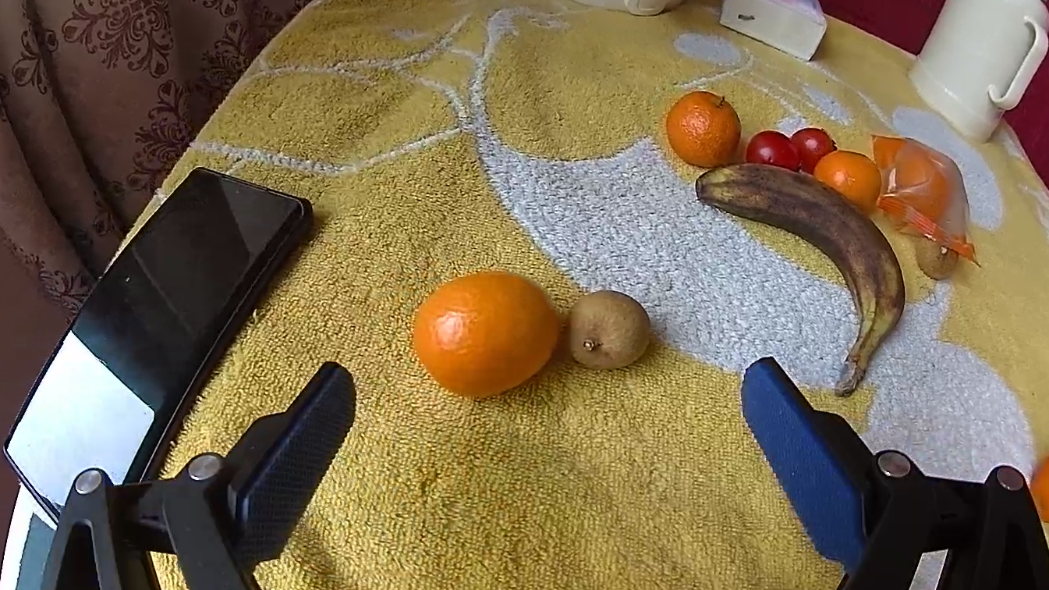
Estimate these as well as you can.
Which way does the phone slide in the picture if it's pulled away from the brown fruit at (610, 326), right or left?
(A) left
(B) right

A

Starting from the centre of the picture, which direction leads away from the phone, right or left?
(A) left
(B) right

B

